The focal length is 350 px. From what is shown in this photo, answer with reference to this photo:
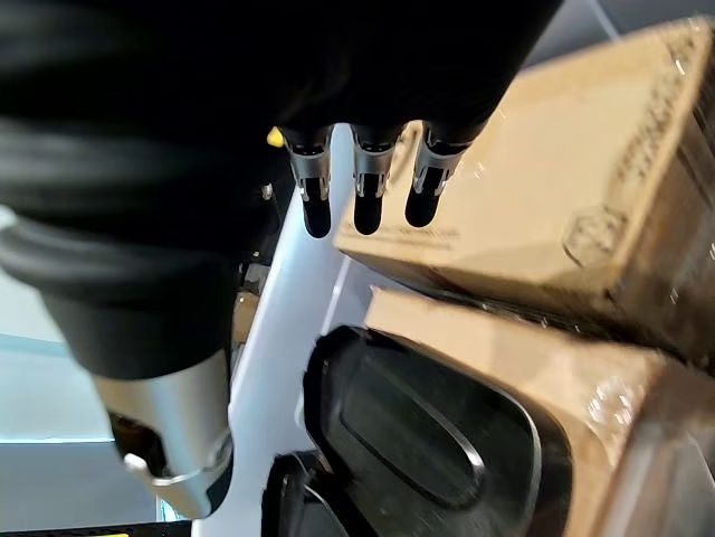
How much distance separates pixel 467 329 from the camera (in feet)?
0.808

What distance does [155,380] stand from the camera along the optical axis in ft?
0.210

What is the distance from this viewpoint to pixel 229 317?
0.227 ft

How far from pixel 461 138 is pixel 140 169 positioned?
7.5 cm

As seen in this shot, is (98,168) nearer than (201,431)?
Yes

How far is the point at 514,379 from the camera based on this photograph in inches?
8.17

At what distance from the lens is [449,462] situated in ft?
0.742

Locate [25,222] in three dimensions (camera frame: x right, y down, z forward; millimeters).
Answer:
(-46, -9, 51)

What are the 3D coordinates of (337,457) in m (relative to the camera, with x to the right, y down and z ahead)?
(-0.003, 0.152, 0.313)

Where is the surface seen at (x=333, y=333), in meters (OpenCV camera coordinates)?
(-0.007, 0.050, 0.360)

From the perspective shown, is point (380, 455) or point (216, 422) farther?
point (380, 455)

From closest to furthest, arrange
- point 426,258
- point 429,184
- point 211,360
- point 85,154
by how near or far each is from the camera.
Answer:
point 85,154, point 211,360, point 429,184, point 426,258

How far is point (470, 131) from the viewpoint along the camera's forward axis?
0.086 meters

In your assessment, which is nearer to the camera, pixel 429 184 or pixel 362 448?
pixel 429 184

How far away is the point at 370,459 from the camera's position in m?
0.282

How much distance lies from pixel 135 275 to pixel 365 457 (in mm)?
277

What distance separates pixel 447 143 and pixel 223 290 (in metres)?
0.070

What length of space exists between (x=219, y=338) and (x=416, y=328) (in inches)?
9.29

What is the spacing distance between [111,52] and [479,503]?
245mm

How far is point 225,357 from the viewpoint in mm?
74

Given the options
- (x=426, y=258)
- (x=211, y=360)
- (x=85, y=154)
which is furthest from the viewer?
(x=426, y=258)

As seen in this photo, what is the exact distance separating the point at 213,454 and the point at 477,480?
0.182 m

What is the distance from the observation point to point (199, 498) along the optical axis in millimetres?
86
